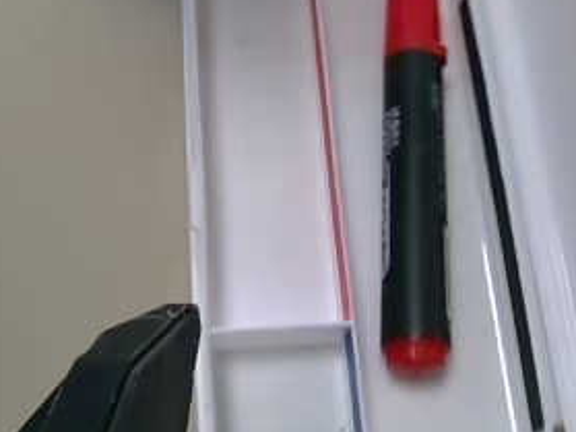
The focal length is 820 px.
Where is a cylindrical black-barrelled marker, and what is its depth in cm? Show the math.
Pixel: (418, 187)
Edge pixels: (385, 175), (444, 175)
Span in pixels = 444 - 385 = 59 px
Physical span ≈ 1.7 cm
Distance = focal length × physical span / span in pixels = 820 × 1.7 / 59 = 23.6 cm
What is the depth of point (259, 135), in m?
0.237
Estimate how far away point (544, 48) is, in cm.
23.6
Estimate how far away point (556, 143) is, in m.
0.228
